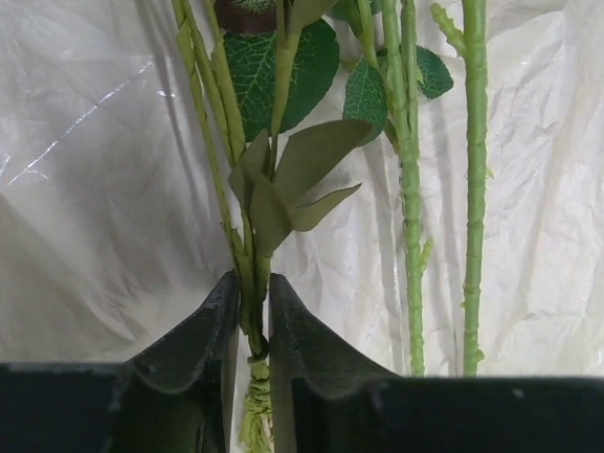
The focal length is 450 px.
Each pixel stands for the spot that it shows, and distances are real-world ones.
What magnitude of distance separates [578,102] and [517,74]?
0.101ft

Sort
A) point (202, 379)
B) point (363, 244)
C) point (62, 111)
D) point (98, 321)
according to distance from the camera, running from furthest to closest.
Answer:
point (363, 244) → point (98, 321) → point (62, 111) → point (202, 379)

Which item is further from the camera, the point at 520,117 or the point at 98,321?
the point at 520,117

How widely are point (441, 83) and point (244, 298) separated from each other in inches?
3.66

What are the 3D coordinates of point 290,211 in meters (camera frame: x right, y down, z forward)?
(-0.004, -0.004, 0.129)

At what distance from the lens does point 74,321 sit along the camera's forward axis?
12.4 cm

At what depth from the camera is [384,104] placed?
0.416 feet

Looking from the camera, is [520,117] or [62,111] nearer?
[62,111]

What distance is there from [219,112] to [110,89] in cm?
2.8

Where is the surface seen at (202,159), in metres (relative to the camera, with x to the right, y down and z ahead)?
(-0.028, -0.019, 0.127)

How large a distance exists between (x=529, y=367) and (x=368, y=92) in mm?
161

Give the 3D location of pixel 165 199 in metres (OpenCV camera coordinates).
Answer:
(-0.039, -0.008, 0.126)

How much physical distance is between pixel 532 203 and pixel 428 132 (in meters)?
0.06

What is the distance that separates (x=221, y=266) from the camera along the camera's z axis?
14.2cm

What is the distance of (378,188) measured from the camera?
154 mm

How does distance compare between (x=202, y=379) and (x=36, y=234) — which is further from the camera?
(x=36, y=234)

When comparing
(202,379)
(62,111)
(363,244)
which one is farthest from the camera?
(363,244)

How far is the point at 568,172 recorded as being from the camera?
0.18 m

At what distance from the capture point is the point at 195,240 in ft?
0.44

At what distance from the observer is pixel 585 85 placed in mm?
169

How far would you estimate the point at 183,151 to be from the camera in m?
0.12

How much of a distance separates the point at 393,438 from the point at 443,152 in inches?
5.46

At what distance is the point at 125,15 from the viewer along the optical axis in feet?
0.35
